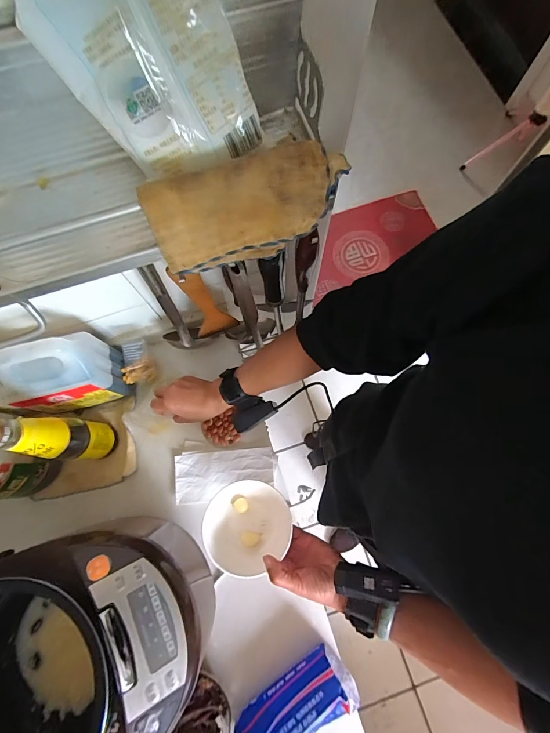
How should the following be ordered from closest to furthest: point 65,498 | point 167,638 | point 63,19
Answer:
point 63,19, point 167,638, point 65,498

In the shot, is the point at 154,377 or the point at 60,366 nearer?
the point at 60,366

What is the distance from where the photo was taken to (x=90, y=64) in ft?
0.660

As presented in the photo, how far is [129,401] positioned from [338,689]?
554mm

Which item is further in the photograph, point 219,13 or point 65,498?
point 65,498

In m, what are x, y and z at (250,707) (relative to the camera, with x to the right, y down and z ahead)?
(-0.035, 0.502, 0.495)

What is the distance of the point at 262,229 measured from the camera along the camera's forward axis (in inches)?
9.61

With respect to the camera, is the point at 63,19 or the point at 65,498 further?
the point at 65,498

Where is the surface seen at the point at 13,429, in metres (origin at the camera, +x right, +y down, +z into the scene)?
(-0.315, 0.076, 0.405)

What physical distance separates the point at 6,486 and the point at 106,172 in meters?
0.477

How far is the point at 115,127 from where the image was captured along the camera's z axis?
8.83 inches

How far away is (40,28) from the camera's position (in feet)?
0.609

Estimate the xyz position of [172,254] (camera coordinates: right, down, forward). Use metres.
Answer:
(-0.072, -0.079, 0.236)

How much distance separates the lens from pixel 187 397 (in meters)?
0.517

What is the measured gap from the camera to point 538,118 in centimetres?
138.9

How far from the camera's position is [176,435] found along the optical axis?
2.022ft

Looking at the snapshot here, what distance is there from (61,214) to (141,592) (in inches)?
15.13

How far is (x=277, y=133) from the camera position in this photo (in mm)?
286

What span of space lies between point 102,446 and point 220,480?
208 mm

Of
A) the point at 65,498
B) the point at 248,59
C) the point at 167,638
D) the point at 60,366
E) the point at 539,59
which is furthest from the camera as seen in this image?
the point at 539,59

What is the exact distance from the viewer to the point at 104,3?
0.178m

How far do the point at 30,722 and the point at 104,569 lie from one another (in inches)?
11.19

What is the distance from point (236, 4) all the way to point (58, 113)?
0.142m
